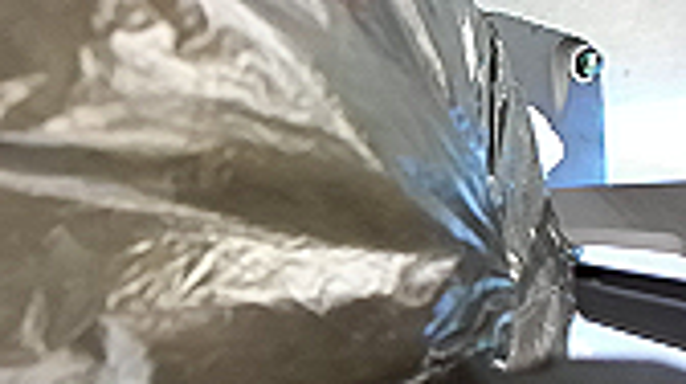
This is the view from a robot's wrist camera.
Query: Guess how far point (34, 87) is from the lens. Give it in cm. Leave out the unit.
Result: 7.9
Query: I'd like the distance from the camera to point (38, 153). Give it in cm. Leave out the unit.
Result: 8.0
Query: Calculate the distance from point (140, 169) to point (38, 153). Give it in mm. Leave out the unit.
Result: 20
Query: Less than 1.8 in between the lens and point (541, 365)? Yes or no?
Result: no
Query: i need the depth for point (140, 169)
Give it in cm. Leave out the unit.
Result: 8.6
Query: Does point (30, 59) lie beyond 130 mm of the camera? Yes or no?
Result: no
